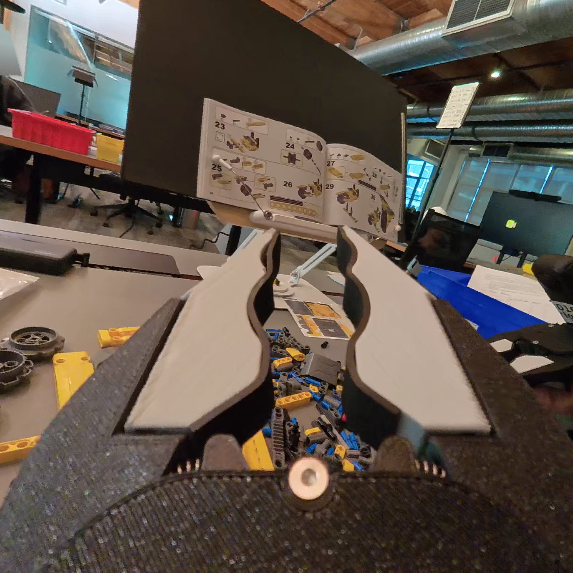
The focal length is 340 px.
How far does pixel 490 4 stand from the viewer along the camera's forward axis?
244.7 cm

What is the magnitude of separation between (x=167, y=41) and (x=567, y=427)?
1.965ft

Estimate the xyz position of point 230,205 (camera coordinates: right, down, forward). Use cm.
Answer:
(-6.7, -10.3, 42.4)

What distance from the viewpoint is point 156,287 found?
18.89 inches

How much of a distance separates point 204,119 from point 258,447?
0.359 m

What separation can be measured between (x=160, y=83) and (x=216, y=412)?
41.8cm

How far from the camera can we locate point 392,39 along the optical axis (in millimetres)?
3599

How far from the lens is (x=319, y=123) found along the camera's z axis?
48.4 cm

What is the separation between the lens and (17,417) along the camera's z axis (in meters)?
0.235

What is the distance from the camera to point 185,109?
1.279 feet

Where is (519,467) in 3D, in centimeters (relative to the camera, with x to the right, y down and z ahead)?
(4.0, 3.1, 5.6)

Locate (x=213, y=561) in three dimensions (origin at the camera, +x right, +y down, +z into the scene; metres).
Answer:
(-0.009, 0.035, 0.047)

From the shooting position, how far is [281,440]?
0.839 feet

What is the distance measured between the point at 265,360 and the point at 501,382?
5.1 centimetres

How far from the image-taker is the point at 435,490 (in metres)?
0.051

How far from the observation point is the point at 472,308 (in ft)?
1.884

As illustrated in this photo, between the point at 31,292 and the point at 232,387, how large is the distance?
40.1 centimetres
